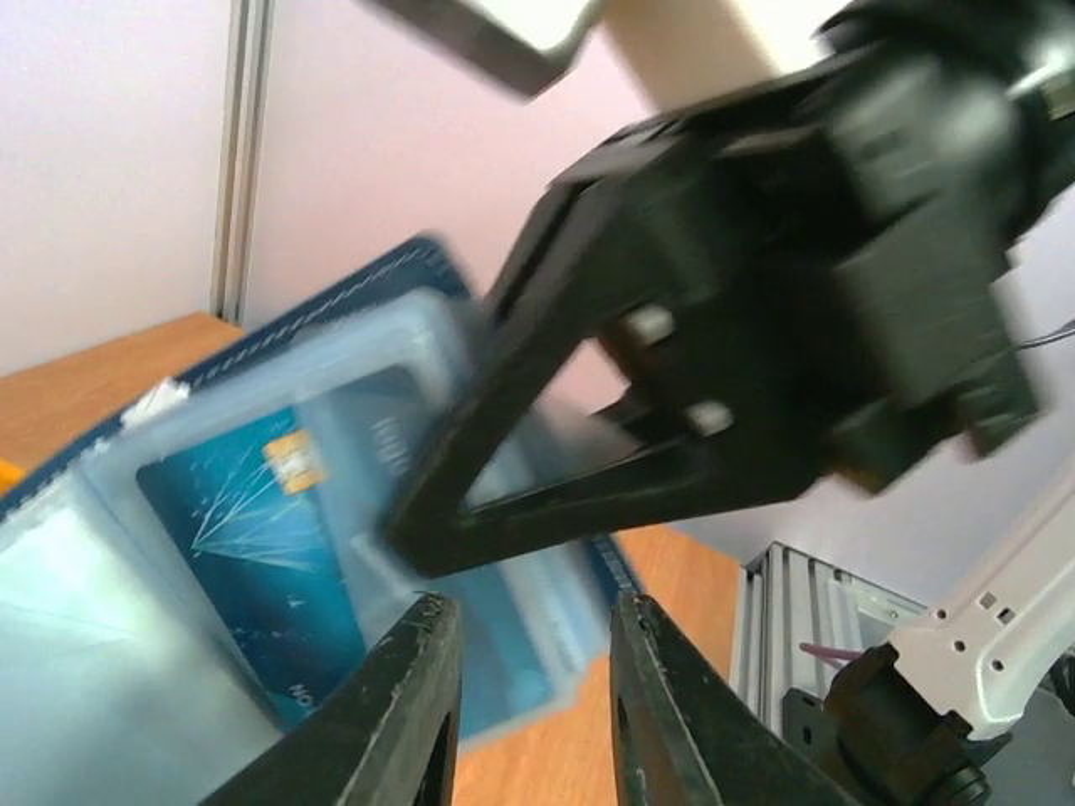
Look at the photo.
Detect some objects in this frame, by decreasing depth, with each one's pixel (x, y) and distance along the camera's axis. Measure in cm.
1. yellow object: [291, 457], 12.1 cm
2. clear plastic container: [367, 387], 12.0 cm

